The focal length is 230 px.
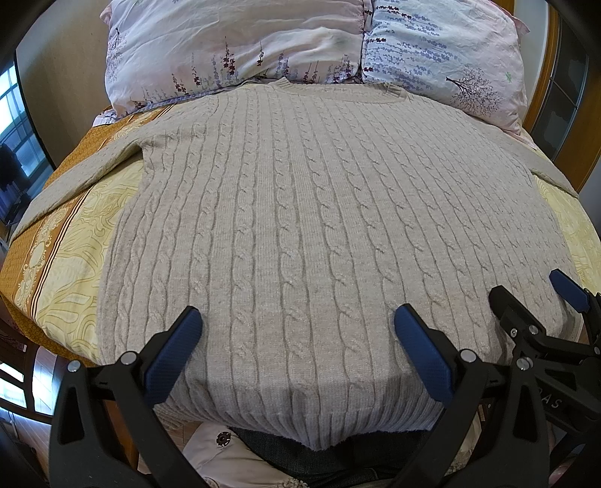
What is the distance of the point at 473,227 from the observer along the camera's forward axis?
5.57 inches

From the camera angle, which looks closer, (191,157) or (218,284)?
(218,284)

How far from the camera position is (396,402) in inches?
3.35

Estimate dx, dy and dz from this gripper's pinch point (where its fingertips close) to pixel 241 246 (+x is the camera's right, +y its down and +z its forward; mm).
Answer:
(-34, -34, 1)

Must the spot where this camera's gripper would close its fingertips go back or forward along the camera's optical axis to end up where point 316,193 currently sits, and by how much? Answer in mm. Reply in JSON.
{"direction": "forward", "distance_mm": 27}

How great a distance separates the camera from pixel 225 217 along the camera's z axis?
14.4 cm

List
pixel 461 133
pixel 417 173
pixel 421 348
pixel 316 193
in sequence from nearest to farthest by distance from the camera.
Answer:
pixel 421 348 → pixel 316 193 → pixel 417 173 → pixel 461 133

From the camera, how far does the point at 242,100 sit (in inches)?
10.60

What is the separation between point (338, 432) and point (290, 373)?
44mm

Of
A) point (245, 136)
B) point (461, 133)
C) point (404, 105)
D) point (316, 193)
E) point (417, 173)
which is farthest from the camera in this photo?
point (404, 105)

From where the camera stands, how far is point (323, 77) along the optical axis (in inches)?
12.66

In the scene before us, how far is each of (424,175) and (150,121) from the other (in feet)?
1.24

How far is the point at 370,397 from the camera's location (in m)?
0.09

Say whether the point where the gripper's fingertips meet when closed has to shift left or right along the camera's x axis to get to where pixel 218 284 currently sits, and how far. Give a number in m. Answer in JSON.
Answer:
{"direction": "left", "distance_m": 0.044}

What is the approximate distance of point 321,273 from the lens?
122 millimetres

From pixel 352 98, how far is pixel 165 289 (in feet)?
1.08

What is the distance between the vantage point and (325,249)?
0.13 metres

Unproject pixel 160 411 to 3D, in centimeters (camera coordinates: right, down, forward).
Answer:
(-7.7, 9.3, 8.6)

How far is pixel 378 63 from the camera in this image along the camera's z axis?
0.29m

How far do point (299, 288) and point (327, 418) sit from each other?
68mm

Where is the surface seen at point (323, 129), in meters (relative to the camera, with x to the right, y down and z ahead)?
(0.024, -0.119, 0.217)

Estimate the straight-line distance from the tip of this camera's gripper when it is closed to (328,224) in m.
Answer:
0.05

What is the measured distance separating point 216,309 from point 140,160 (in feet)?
0.67

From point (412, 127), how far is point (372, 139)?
0.281 feet

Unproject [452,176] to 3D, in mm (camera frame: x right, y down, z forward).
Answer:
(146, -65, 179)

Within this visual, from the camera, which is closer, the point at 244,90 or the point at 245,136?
the point at 245,136

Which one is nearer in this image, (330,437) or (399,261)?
(330,437)
